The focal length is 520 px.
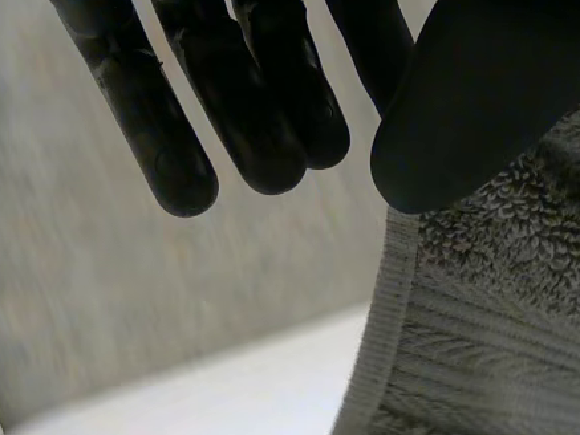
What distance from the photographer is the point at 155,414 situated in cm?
58.7

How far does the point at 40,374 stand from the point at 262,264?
30.2cm

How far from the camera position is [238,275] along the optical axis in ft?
2.234

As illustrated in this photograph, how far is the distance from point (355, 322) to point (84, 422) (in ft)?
1.100

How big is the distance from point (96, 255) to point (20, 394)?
194 millimetres

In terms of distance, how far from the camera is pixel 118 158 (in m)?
0.654

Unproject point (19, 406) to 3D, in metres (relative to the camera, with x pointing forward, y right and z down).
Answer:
(0.673, -0.330, 0.231)

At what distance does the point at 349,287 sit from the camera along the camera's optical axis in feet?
2.278

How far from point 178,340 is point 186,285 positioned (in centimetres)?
7.1

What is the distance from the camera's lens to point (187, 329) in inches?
26.87

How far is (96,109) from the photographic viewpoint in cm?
64.6

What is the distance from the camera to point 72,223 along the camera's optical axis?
25.90 inches

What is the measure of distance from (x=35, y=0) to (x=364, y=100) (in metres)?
0.413

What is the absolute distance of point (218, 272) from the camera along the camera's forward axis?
678 millimetres

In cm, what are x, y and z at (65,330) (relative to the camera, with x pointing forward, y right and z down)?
(67.0, -27.5, 13.9)

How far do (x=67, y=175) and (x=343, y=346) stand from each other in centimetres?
38.9

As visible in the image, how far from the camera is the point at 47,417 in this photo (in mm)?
671

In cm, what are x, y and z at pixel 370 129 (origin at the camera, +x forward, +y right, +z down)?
(67.6, 10.7, -11.6)
